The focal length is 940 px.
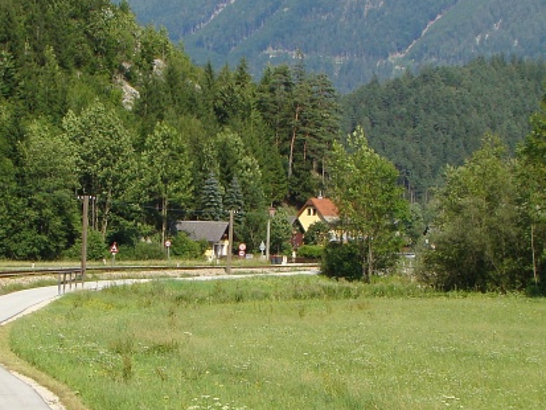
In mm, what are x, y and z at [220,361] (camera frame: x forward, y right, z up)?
(24008, -1366, -4048)

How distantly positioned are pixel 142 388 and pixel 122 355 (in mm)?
6591

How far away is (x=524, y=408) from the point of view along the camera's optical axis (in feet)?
60.4

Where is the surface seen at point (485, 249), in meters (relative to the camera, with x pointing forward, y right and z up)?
(65.58, 14.78, -3.11)

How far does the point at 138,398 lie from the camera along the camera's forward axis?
1756 cm

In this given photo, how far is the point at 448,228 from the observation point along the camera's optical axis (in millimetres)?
67362

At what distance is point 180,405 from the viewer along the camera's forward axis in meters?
17.0

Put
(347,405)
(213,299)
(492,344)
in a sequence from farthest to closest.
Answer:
(213,299) > (492,344) > (347,405)

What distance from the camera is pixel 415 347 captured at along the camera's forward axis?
29.9 m

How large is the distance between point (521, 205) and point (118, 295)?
102 feet

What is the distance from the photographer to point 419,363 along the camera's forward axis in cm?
2581

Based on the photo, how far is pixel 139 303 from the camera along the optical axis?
47.5 meters

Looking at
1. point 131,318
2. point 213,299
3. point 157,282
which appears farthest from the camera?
point 157,282

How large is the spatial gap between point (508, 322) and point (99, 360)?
74.7ft

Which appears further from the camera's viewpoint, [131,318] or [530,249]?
[530,249]

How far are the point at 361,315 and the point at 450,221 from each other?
25.1 meters

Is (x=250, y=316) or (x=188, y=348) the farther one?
(x=250, y=316)

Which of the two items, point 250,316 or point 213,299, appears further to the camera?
point 213,299

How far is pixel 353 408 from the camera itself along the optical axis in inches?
684

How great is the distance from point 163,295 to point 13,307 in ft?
36.3

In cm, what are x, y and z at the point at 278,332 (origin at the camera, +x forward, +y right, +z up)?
(3475, 20, -476)

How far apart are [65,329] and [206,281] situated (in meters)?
32.9

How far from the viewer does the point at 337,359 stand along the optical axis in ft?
85.9
